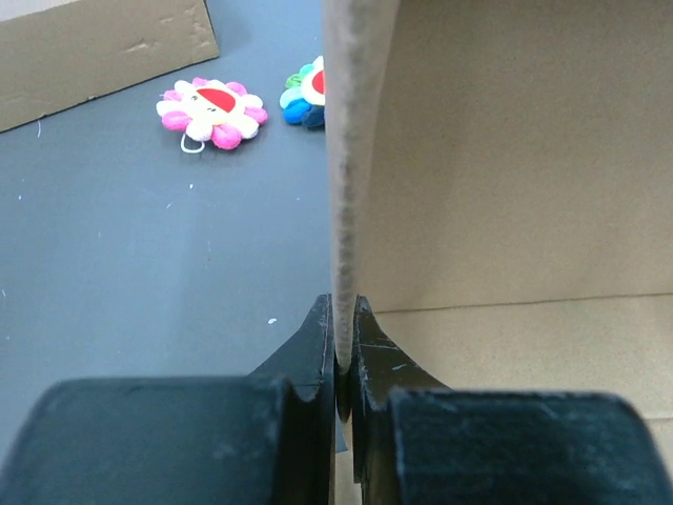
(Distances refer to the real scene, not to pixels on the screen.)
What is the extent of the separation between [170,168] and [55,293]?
97mm

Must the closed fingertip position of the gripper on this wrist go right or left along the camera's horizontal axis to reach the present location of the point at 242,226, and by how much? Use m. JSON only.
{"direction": "left", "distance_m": 0.058}

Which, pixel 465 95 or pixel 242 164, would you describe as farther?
pixel 242 164

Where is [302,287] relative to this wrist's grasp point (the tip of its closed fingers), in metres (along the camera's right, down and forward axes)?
(-0.021, -0.001, 0.063)

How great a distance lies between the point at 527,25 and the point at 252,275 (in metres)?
0.16

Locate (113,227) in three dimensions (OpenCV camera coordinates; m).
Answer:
(-0.132, -0.015, 0.235)

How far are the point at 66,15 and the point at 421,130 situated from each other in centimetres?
26.7

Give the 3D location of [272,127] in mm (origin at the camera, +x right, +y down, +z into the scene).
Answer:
(-47, -85, 279)

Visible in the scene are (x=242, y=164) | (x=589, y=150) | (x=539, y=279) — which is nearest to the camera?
(x=589, y=150)

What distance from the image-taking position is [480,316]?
0.19m

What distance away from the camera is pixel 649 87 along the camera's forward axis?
11.1cm

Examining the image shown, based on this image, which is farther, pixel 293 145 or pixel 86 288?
pixel 293 145

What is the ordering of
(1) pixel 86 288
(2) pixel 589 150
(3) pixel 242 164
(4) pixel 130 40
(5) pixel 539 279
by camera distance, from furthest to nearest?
(4) pixel 130 40 > (3) pixel 242 164 > (1) pixel 86 288 > (5) pixel 539 279 > (2) pixel 589 150

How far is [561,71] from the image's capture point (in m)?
0.11

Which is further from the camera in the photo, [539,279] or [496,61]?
[539,279]

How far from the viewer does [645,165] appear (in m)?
0.13

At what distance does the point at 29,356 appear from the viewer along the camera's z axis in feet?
0.64

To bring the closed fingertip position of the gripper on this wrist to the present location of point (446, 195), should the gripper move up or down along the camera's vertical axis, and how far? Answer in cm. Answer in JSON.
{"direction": "up", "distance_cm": 3.9}

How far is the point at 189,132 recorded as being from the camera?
25.1cm

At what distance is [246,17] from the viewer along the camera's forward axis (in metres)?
0.36

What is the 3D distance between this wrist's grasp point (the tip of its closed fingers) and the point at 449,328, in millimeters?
65

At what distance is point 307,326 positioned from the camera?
0.366 feet

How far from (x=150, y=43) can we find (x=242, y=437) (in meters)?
0.34

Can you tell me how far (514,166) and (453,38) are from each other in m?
0.05

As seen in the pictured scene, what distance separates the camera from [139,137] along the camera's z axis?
10.87 inches

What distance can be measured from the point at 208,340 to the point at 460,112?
15.1cm

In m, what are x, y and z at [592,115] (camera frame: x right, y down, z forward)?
(0.072, -0.039, 0.116)
